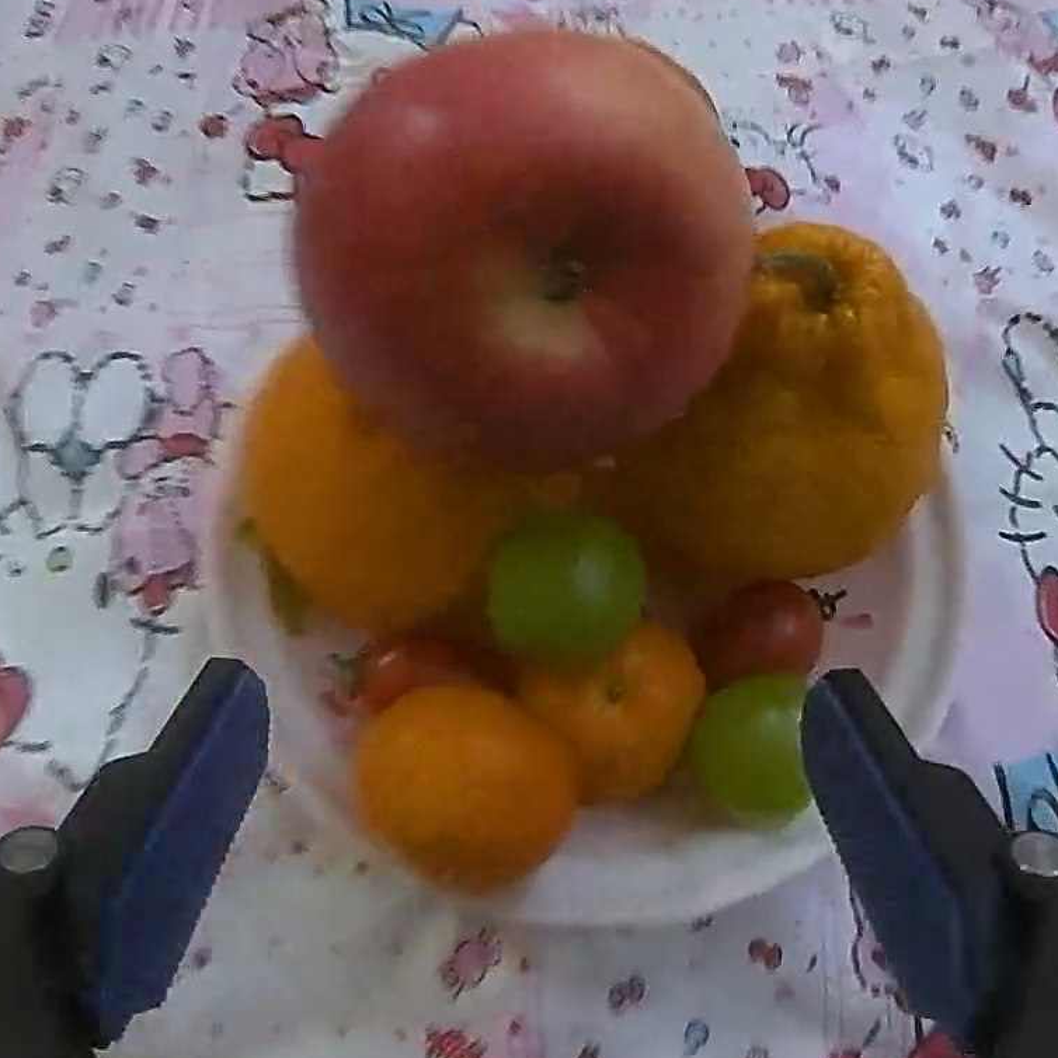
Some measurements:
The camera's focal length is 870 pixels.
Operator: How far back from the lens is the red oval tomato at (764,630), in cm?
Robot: 19.7
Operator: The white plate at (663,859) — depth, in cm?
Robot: 17.8
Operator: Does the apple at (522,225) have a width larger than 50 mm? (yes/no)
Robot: yes
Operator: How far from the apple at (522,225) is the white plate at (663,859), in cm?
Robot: 14.0
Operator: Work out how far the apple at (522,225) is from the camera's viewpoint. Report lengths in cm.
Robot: 12.0
